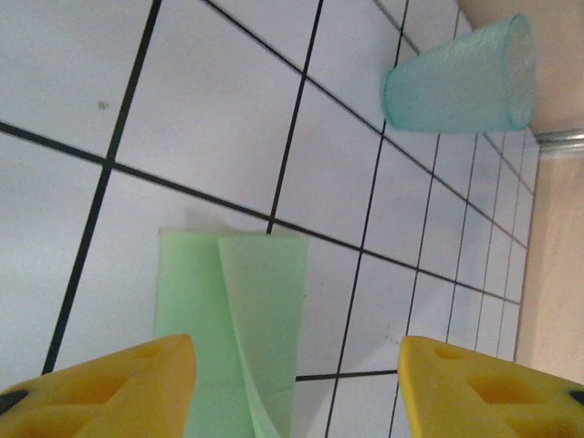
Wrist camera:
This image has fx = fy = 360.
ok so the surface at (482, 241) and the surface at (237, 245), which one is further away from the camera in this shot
surface at (482, 241)
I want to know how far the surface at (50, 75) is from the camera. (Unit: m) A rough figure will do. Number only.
0.14
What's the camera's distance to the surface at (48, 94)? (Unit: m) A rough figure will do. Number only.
0.14
